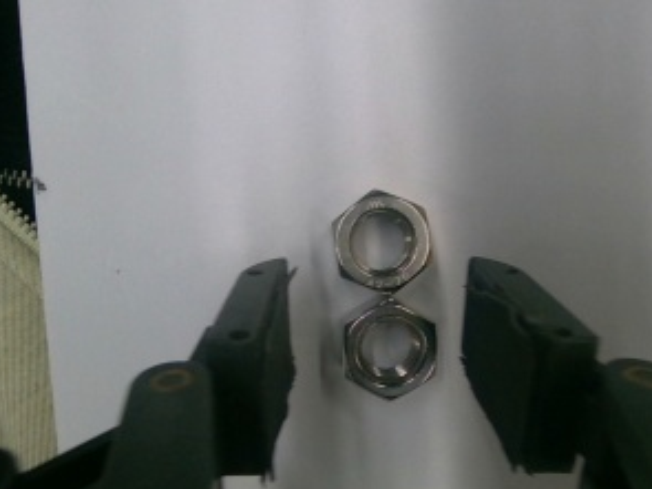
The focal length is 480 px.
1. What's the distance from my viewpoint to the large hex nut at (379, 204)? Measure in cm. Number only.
11.0
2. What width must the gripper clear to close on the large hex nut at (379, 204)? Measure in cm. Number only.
2.1
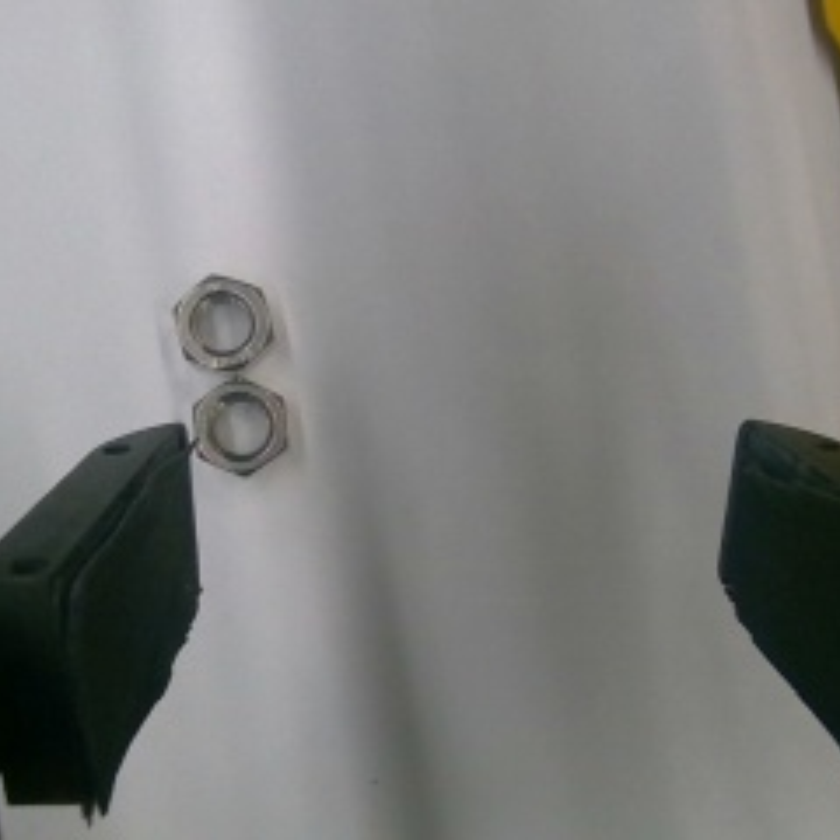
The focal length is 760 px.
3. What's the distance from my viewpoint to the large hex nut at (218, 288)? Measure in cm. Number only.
17.8
